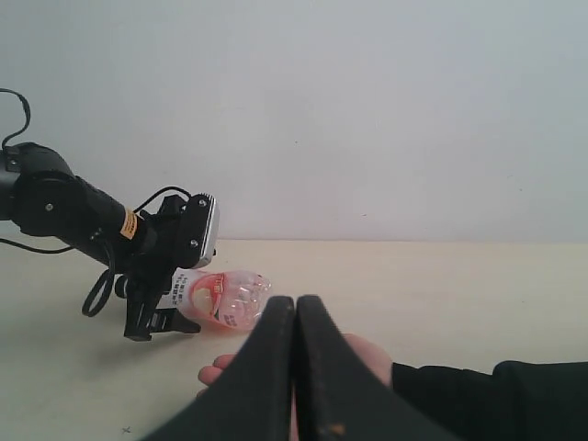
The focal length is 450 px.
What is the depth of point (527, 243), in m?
0.643
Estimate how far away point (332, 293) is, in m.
0.588
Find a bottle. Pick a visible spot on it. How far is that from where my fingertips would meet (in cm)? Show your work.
Where the fingertips would meet: pixel (298, 330), depth ≈ 12.0 cm
Bottle: pixel (230, 299), depth ≈ 50.8 cm
Ahead = object depth − fingertip depth = 50.8 − 12.0 = 38.8 cm
Right of the fingertips ≈ -7.2 cm
Down from the fingertips ≈ 7.4 cm
Total distance = √(ahead² + right² + down²) = √(38.8² + (-7.2)² + 7.4²) = 40.2 cm
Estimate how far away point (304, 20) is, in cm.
58.6
